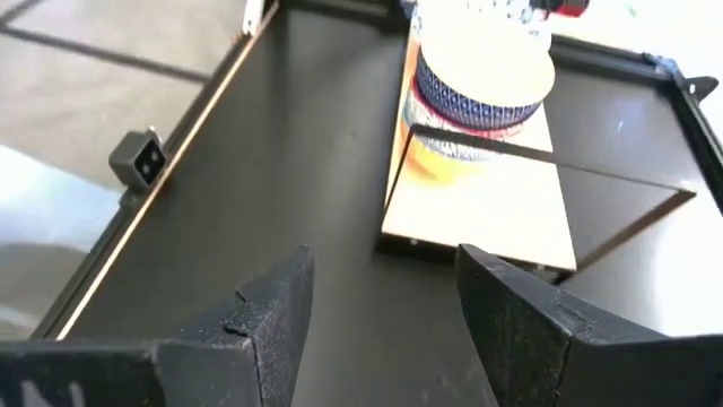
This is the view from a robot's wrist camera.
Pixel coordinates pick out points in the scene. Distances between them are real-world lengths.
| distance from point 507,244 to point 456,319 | 0.090 m |
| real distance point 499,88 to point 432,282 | 0.199 m |
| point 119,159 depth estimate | 0.364 m |
